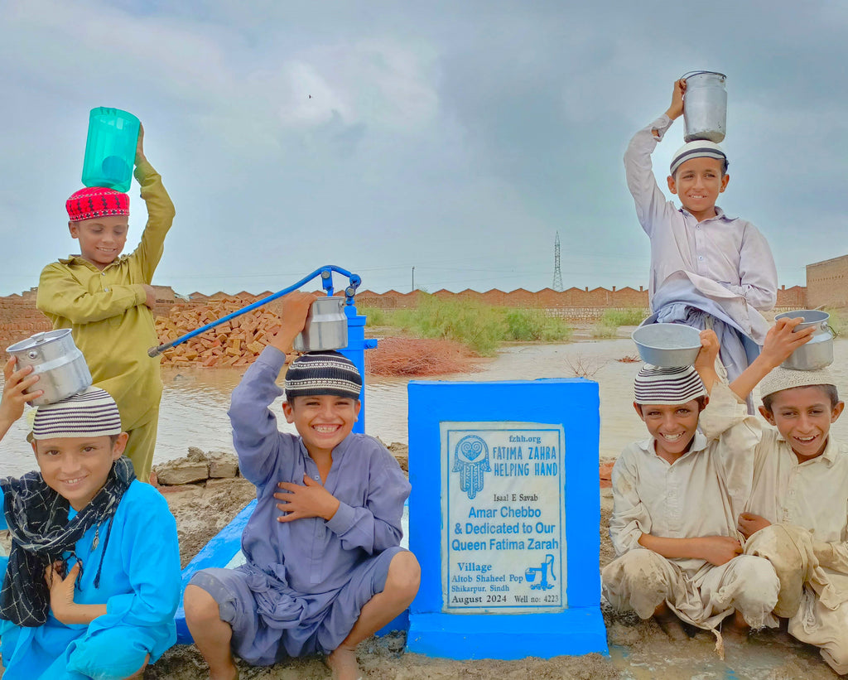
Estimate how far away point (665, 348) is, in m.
2.61
